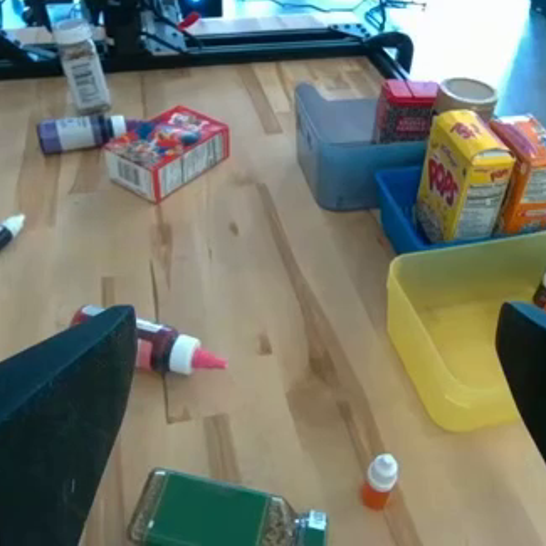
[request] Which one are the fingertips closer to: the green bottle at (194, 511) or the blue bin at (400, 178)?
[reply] The closer one is the green bottle.
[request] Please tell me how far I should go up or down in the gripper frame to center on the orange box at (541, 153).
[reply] The gripper's vertical error to the orange box at (541, 153), expressed in its own frame, is 3.1 cm down.
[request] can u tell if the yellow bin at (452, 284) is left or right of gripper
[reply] Right, that's it.
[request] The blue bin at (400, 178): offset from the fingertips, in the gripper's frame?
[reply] Measured from the fingertips in the end effector's frame, the blue bin at (400, 178) lies 10.7 cm to the right, 7.4 cm down and 41.6 cm forward.
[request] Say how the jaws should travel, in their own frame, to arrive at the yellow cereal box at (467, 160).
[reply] It's 13.8 cm to the right, 3.6 cm down and 32.8 cm forward.
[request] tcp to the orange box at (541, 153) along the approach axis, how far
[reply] 33.2 cm in the pointing direction.
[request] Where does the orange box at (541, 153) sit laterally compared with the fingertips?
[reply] Maybe 19.8 cm to the right.
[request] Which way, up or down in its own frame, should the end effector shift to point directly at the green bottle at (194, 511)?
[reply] In the gripper's frame, the vertical direction toward the green bottle at (194, 511) is down.
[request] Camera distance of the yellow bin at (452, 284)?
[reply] Looks like 45.4 cm.
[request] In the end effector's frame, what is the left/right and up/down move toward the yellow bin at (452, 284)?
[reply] To line the gripper up with the yellow bin at (452, 284) in its own frame, it should move 13.5 cm to the right and 13.9 cm down.
